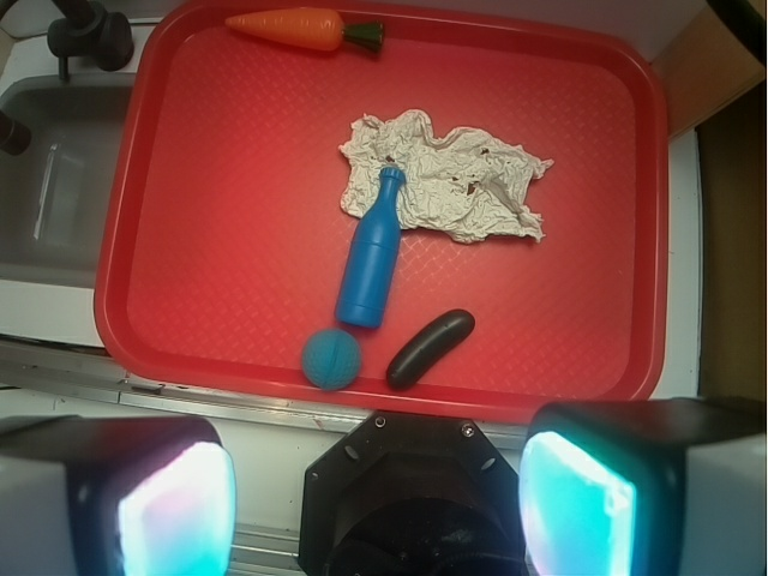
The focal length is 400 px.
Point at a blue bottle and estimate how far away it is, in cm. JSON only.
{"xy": [375, 249], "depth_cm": 26.4}
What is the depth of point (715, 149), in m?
0.28
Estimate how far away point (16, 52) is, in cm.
31.3
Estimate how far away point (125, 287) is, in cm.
28.7
